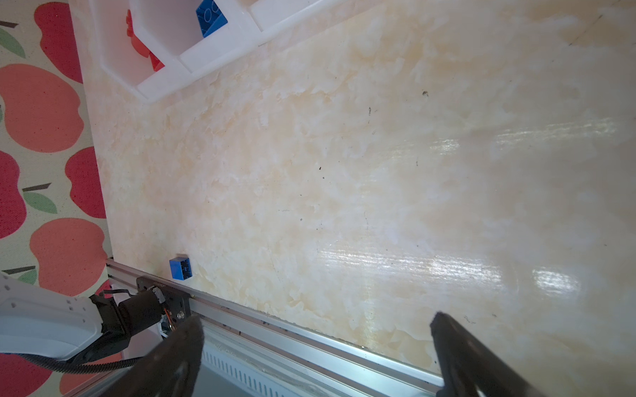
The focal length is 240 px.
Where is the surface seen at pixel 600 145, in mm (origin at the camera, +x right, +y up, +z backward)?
(167, 29, -140)

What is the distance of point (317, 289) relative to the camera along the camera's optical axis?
270 millimetres

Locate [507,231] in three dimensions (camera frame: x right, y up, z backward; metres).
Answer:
(0.135, -0.022, -0.170)

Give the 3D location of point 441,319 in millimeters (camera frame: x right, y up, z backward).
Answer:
(47, -43, -91)

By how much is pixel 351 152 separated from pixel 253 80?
15.1 centimetres

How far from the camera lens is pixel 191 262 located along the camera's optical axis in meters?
0.414

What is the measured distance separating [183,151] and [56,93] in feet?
1.684

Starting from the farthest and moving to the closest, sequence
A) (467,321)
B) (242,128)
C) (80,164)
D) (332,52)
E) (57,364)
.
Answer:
(80,164)
(57,364)
(242,128)
(332,52)
(467,321)

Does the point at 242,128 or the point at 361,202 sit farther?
the point at 242,128

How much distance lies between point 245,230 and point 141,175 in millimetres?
307

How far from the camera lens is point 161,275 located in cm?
48.4

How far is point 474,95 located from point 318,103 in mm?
131

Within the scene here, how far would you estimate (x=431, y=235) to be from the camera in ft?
0.648

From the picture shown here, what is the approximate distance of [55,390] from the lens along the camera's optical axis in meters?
0.610

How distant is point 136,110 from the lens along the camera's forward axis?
44.5cm

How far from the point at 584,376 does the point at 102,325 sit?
54.1cm

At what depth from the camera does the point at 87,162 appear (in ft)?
2.065

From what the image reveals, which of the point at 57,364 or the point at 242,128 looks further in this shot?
the point at 57,364

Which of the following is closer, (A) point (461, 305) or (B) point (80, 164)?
(A) point (461, 305)

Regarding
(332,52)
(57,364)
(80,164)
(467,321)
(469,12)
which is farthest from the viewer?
(80,164)

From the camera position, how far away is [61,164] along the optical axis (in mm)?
593

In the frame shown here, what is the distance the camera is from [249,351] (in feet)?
1.161

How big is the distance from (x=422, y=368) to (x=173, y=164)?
433 mm
